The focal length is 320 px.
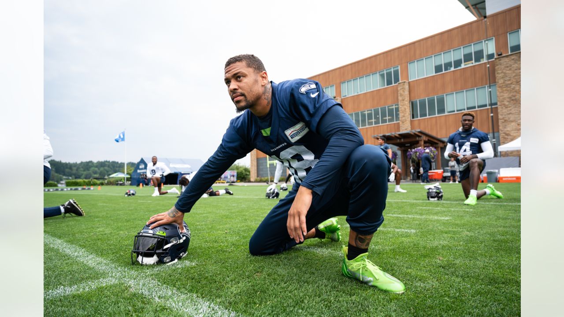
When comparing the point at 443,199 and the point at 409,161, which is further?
the point at 409,161

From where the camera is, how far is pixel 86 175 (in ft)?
168

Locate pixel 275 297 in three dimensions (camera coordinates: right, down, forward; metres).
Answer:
(-0.04, 0.78, 1.79)

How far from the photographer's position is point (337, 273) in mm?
2240

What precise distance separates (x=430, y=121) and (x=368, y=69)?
25.9 ft

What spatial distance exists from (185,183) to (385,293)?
38.8 feet

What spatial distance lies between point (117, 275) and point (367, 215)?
1.80m

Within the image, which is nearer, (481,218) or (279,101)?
(279,101)

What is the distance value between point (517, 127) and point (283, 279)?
83.2ft

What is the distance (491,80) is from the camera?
22562 millimetres

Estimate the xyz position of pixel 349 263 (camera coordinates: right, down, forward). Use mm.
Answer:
(450, 702, 2113)

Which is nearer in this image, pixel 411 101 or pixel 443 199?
pixel 443 199

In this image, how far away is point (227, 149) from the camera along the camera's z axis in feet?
8.60

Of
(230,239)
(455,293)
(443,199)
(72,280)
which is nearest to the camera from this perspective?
(455,293)

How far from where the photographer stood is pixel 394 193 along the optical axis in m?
10.5

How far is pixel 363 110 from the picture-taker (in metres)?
30.5

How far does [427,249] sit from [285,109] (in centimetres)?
179

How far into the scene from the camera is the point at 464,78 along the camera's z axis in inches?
942

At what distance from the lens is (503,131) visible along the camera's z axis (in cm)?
2170

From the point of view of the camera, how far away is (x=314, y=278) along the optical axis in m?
2.13

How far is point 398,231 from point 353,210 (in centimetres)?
193

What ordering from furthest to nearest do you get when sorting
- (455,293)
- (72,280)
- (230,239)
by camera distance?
(230,239)
(72,280)
(455,293)

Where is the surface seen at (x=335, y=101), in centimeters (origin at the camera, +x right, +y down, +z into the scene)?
(36, -39, 217)
